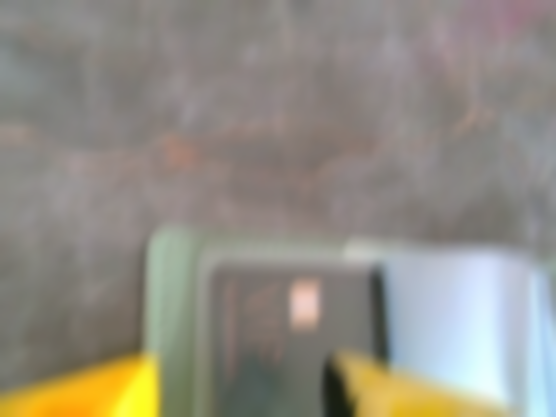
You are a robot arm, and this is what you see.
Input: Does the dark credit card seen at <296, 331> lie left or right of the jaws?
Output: right
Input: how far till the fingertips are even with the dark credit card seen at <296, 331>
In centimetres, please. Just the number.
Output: 2.4
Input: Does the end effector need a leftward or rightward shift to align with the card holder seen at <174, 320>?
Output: left
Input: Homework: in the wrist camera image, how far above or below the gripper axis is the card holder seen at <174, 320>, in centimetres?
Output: 0.5 up
